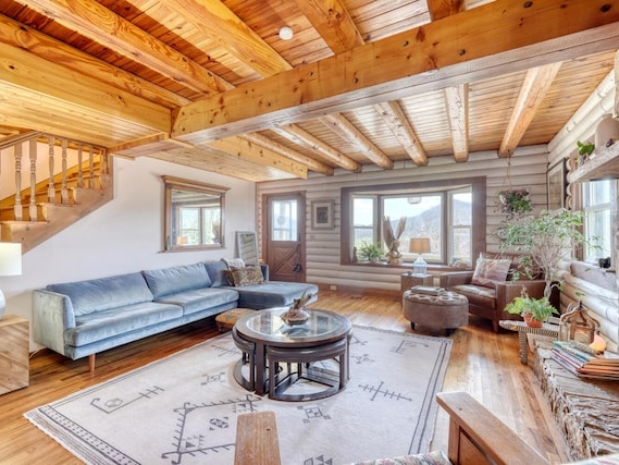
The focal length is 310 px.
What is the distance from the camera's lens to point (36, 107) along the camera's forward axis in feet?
8.38

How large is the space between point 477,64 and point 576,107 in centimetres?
251

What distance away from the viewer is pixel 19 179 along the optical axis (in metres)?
2.87

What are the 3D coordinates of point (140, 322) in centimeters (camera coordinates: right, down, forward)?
(-175, 93, 314)

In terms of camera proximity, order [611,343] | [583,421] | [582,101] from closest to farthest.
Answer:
1. [583,421]
2. [611,343]
3. [582,101]

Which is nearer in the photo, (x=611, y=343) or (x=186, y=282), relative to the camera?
(x=611, y=343)

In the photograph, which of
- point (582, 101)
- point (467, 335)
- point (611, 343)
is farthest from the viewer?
point (467, 335)

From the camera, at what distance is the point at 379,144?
4.75m

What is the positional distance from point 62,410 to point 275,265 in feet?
16.7

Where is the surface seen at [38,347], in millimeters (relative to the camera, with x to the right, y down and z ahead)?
(-2865, 1218, 3167)

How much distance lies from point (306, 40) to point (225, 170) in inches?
150

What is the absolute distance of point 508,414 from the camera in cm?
223

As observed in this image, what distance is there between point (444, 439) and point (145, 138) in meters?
3.79

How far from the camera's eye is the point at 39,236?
10.1ft

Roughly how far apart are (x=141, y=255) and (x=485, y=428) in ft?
14.6

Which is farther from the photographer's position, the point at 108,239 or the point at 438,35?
the point at 108,239

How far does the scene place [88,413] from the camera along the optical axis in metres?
2.13

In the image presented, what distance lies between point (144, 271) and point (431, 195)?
5021 millimetres

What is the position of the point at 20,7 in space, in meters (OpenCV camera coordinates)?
(-1.74, -1.35, 1.80)

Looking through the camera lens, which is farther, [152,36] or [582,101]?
[582,101]

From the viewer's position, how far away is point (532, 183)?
4815 mm

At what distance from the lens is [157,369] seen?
2833 millimetres

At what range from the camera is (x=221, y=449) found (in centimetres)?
182
